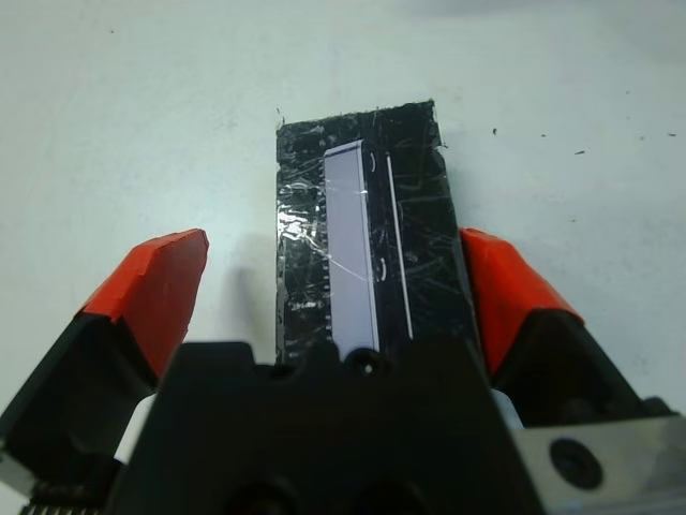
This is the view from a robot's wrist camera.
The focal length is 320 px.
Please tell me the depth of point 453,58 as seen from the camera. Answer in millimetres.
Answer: 144 mm.
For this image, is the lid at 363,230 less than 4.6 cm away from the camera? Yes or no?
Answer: No.
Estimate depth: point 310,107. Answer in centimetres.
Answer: 15.7 cm.
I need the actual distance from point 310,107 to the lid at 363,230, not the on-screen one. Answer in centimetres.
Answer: 8.4 cm.
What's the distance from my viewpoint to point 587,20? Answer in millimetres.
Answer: 133 mm.
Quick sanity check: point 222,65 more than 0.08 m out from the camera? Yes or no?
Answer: Yes.
